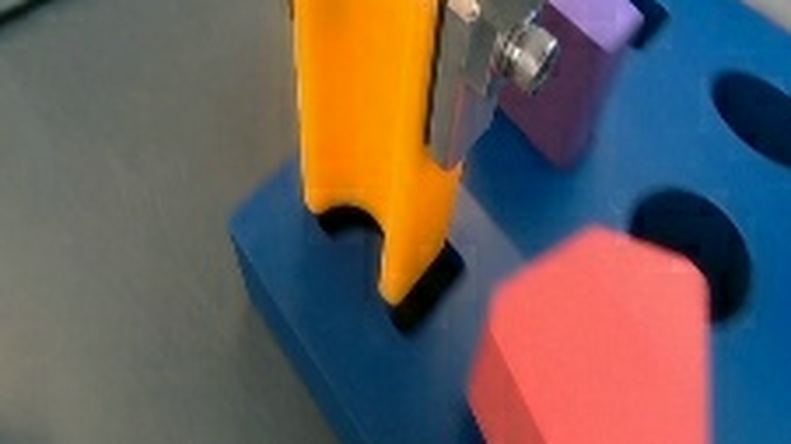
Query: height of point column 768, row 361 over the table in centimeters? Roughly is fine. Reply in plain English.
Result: It's 5 cm up.
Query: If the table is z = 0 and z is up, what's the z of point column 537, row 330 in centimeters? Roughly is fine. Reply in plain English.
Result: It's 10 cm up.
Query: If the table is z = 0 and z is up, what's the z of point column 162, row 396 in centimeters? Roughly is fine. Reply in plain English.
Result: It's 0 cm up.
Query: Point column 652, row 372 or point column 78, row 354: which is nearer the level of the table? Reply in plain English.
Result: It's point column 78, row 354.
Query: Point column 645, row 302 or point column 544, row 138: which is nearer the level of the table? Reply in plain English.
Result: It's point column 544, row 138.
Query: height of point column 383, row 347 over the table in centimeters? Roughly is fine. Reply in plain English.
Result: Its height is 5 cm.
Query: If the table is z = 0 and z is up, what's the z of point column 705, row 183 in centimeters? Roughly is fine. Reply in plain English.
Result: It's 5 cm up.
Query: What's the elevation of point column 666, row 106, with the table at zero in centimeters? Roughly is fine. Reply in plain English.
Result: Its height is 5 cm.
